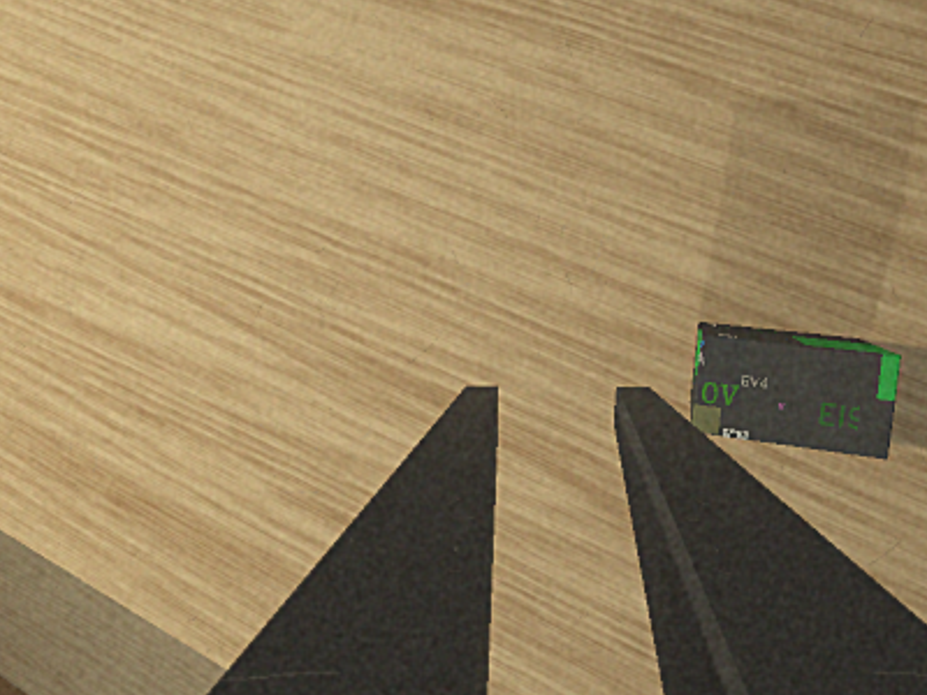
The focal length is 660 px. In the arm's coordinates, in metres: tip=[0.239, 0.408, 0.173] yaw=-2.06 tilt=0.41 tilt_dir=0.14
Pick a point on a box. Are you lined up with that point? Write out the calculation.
Box: pixel (793, 390)
Where the gripper would land: (618, 338)
Error right in the image ≈ 0.066 m
Error up in the image ≈ -0.010 m
Image right, in the arm's axes = (cos(yaw), sin(yaw)) = (cos(-2.06), sin(-2.06)) = (-0.470, -0.883)
Image up, in the arm's axes = (-sin(yaw), cos(yaw)) = (0.883, -0.470)
Move = error right × image right + error up × image up = 0.066 × (-0.470, -0.883) + (-0.010) × (0.883, -0.470) = (-0.040, -0.054) m
New position = tip + move = (0.239, 0.408) + (-0.040, -0.054) = (0.199, 0.354) m
Distance to move = √((-0.040)² + (-0.054)²) = 0.067 m
Lined up (within 0.02 m)? 0.067 ≥ 0.02, so no
